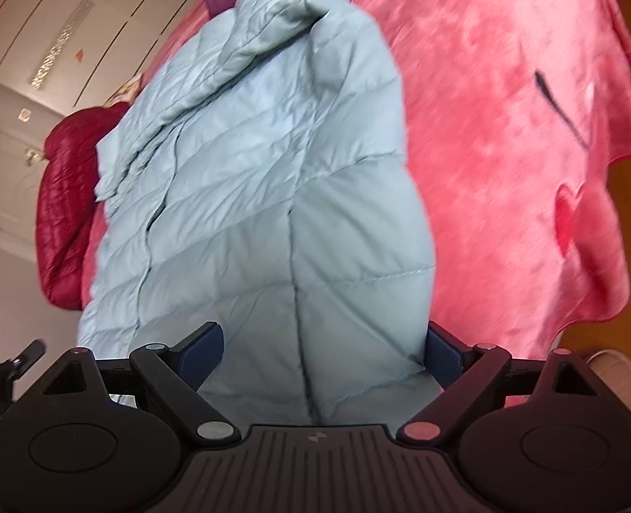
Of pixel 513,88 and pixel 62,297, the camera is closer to pixel 513,88.
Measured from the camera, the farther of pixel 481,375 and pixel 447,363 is pixel 447,363.
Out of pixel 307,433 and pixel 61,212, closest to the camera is pixel 307,433.
